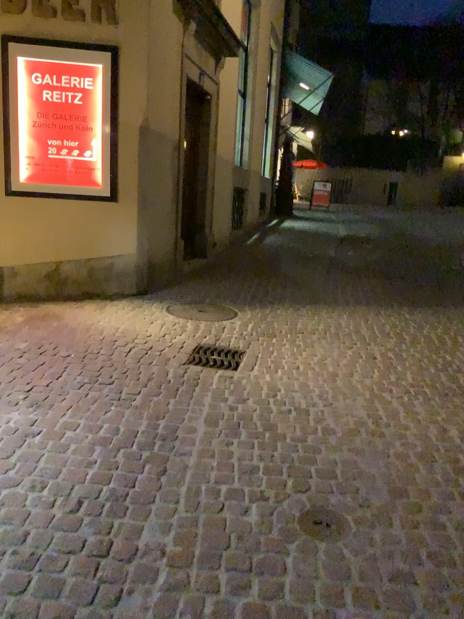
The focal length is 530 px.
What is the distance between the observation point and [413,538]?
2007mm

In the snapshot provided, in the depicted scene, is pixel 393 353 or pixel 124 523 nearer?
pixel 124 523

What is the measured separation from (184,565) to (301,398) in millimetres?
1599

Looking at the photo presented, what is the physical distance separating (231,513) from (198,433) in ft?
2.23

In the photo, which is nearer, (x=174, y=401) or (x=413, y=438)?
(x=413, y=438)

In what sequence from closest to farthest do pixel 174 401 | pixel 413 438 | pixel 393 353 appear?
pixel 413 438 → pixel 174 401 → pixel 393 353

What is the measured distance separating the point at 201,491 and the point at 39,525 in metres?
0.65

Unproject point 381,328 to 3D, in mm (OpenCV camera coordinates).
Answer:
(1360, 176, 4838)

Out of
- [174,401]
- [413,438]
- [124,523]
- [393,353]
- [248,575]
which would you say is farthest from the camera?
[393,353]

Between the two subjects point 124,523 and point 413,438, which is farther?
point 413,438

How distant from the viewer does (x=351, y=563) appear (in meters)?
1.86

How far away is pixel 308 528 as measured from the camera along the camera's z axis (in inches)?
80.2

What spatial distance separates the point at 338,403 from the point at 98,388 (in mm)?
1446

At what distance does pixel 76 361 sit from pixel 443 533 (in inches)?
98.3

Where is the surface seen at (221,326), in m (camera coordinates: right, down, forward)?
(-0.10, 0.15, 4.72)

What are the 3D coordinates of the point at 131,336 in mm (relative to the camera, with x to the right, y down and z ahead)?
(-809, 216, 4266)

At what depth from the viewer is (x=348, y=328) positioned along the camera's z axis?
4.82m

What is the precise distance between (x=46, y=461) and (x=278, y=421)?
1.23 metres

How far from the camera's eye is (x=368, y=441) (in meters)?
2.74

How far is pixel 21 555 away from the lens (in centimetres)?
178

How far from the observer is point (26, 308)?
488 cm

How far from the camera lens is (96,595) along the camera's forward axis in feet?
5.41

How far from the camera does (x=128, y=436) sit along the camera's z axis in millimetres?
2650
